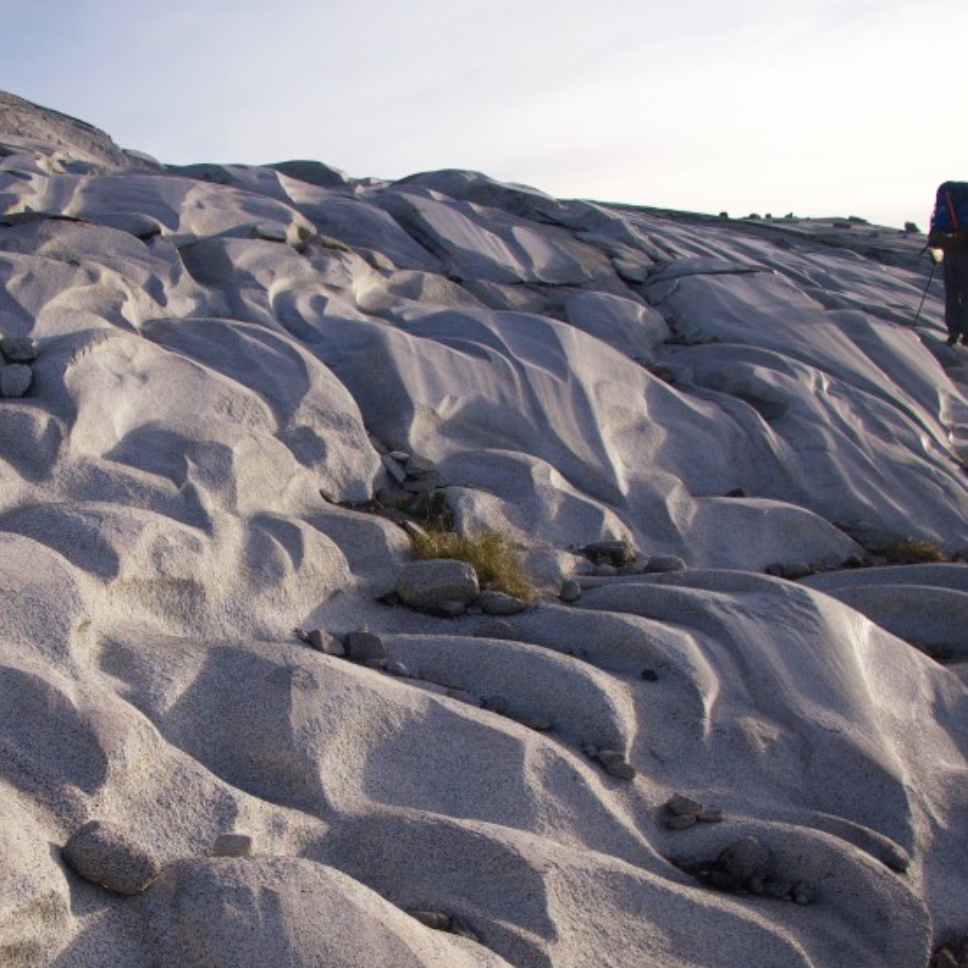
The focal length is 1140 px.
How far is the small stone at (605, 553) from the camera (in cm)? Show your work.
Edges: (579, 551), (639, 559)
Actual size ≈ 30.7 cm
Size in pixels = √((639 − 579)² + (559 − 551)²) = 61 px
Depth = focal length × actual size / size in pixels = 1140 × 30.7 / 61 = 573.7 cm
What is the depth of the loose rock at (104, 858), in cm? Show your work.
Edges: (71, 832), (149, 889)
Actual size ≈ 24.0 cm
Size in pixels = √((149 − 71)² + (889 − 832)²) = 97 px
Depth = focal length × actual size / size in pixels = 1140 × 24.0 / 97 = 282.1 cm
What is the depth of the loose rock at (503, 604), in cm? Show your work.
Edges: (478, 597), (527, 607)
Actual size ≈ 21.6 cm
Size in pixels = √((527 − 478)² + (607 − 597)²) = 50 px
Depth = focal length × actual size / size in pixels = 1140 × 21.6 / 50 = 492.5 cm
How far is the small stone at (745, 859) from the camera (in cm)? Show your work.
Edges: (719, 859), (772, 859)
Actual size ≈ 16.6 cm
Size in pixels = 772 − 719 = 53 px
Depth = focal length × actual size / size in pixels = 1140 × 16.6 / 53 = 357.1 cm
